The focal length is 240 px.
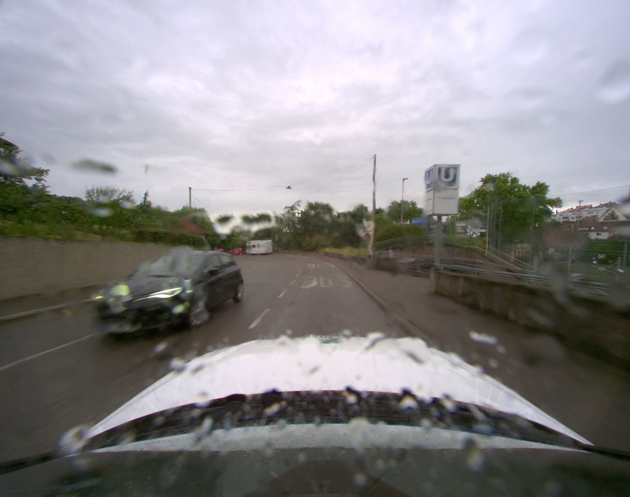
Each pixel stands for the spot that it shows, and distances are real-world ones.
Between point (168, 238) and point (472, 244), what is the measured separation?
27.4 meters

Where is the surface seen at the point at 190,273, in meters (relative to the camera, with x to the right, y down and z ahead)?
(-2.69, 0.54, 4.93)

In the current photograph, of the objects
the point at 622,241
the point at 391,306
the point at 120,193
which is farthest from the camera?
the point at 622,241

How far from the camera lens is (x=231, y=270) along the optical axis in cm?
668

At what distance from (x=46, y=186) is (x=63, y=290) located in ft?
59.5

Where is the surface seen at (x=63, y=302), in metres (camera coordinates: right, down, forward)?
(-7.17, 1.54, 6.61)

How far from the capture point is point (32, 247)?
288 inches

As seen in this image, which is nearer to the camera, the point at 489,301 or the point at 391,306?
the point at 489,301

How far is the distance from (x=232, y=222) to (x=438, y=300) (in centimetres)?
5580

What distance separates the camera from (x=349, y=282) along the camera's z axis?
11009 mm

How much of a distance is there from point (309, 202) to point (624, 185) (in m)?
39.0

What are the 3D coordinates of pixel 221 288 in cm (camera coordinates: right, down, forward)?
(-243, 102, 587)

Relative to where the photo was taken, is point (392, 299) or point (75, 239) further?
point (75, 239)

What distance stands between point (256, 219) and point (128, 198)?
4072cm

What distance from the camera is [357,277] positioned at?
11856mm

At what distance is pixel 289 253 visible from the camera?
1814 inches

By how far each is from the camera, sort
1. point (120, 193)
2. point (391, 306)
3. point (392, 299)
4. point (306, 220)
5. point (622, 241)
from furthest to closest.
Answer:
point (306, 220)
point (622, 241)
point (120, 193)
point (392, 299)
point (391, 306)

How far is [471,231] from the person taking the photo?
83.9ft

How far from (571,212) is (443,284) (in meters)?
19.1

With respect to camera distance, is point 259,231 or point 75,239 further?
point 259,231

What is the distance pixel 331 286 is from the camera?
960 centimetres

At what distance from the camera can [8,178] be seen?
17.4m

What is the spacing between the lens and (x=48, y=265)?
7741 millimetres
